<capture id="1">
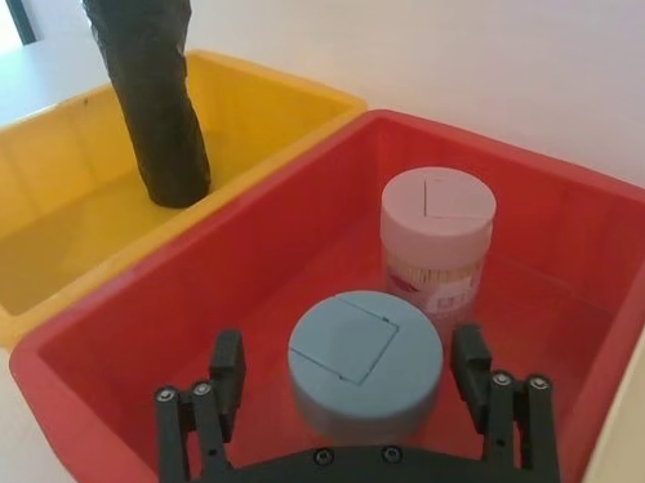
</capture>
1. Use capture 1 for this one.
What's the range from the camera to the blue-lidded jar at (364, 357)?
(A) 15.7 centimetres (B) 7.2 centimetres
A
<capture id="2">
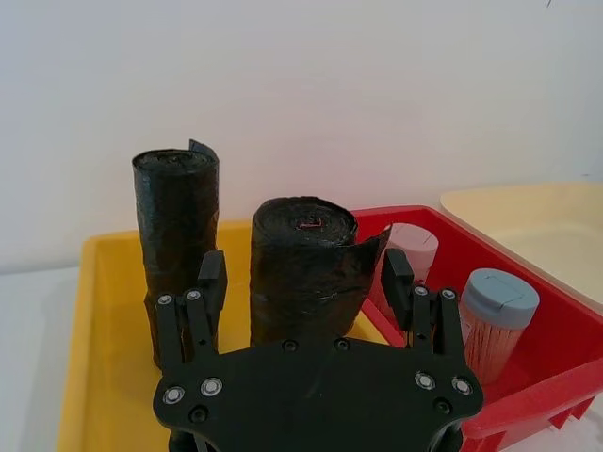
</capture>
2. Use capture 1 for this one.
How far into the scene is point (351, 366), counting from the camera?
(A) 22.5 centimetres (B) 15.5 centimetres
B
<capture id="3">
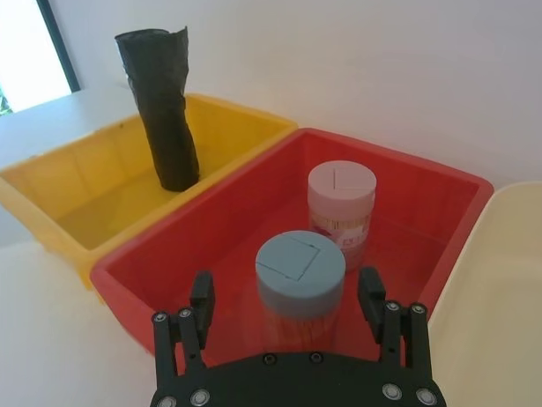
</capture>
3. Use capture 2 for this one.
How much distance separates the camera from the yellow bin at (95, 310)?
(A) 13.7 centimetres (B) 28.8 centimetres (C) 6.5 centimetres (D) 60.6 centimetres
B
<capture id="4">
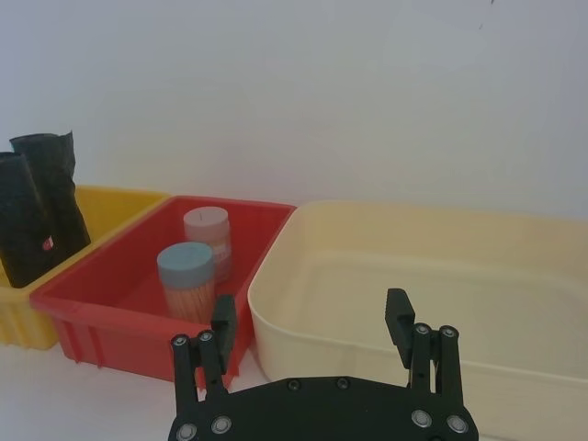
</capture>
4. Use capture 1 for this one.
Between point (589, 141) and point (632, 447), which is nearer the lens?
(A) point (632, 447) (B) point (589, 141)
A
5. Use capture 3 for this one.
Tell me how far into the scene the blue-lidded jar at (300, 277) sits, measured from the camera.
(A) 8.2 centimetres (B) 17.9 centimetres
B
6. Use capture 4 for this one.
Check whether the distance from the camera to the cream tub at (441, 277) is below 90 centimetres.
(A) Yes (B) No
A
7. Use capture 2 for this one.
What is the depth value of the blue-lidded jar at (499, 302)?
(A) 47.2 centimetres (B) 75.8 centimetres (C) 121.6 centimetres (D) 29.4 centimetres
D
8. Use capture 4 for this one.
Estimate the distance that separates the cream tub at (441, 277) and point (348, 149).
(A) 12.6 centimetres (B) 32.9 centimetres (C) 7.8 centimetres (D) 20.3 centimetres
D
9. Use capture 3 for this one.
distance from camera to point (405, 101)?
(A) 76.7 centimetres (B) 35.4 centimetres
B
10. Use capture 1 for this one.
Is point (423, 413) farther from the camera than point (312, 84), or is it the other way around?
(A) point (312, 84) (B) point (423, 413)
A
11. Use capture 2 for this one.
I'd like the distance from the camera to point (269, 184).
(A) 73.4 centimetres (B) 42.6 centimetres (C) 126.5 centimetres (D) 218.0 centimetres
B
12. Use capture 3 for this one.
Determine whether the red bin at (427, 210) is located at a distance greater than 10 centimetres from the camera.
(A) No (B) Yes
B
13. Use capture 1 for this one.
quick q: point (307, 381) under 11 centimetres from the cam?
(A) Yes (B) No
B
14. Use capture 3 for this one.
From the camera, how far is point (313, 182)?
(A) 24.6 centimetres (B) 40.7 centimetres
A
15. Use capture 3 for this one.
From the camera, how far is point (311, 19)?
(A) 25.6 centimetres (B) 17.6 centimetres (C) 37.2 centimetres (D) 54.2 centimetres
C
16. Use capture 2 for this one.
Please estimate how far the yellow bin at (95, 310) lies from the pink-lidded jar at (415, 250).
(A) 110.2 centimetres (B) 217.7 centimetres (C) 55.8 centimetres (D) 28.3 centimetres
D
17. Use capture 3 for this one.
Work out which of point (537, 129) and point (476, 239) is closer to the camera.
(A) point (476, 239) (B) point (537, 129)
A
